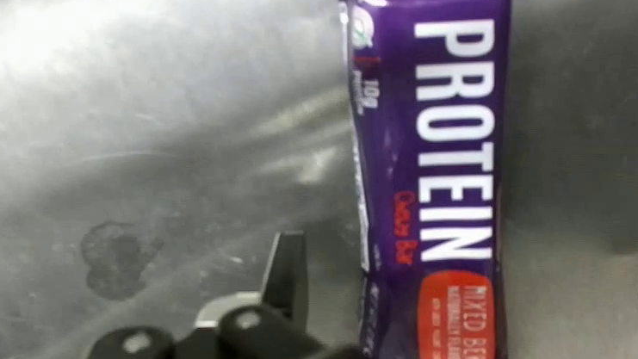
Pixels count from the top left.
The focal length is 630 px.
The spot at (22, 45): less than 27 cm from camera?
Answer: yes
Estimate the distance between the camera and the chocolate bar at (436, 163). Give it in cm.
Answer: roughly 14.5 cm
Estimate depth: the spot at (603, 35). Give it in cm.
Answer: roughly 14.9 cm
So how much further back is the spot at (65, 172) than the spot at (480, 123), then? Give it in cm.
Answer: roughly 3.5 cm
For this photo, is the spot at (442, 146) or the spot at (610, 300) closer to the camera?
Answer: the spot at (442, 146)
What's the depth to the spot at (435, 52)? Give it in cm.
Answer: roughly 13.7 cm
